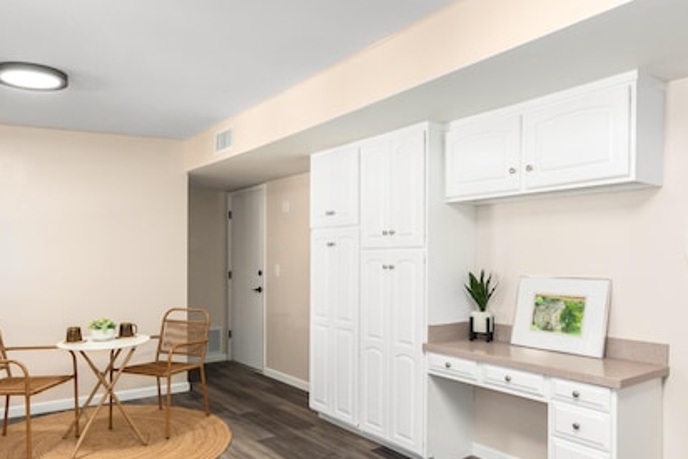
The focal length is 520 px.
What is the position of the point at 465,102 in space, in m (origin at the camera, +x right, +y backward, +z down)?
(0.65, -2.96, -0.68)

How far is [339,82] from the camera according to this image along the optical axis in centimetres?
312

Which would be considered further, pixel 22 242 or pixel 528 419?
pixel 22 242

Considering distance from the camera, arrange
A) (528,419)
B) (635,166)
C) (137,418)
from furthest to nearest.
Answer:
(137,418) > (528,419) > (635,166)

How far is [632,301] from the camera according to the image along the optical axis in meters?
2.79

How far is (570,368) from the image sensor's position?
8.39 ft

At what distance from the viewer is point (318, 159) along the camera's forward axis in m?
4.23

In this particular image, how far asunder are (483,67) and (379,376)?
2124mm

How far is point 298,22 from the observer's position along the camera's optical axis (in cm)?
255

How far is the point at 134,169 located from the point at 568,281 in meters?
3.75

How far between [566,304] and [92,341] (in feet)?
9.85

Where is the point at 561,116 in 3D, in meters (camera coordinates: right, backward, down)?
(1.09, -2.78, -0.57)

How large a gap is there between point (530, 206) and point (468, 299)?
0.71m

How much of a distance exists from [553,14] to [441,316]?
1.87 m

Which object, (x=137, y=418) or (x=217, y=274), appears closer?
(x=137, y=418)

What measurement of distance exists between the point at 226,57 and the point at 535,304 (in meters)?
2.27

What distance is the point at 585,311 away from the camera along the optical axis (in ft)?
9.53

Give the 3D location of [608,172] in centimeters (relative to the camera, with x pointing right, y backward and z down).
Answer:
(123, -258, -26)

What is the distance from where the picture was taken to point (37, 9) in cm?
230

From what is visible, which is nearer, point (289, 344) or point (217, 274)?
point (289, 344)

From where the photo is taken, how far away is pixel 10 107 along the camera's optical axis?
3710mm

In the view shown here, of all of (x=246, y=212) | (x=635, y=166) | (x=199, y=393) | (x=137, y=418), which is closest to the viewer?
(x=635, y=166)

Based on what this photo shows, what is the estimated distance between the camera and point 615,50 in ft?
7.48
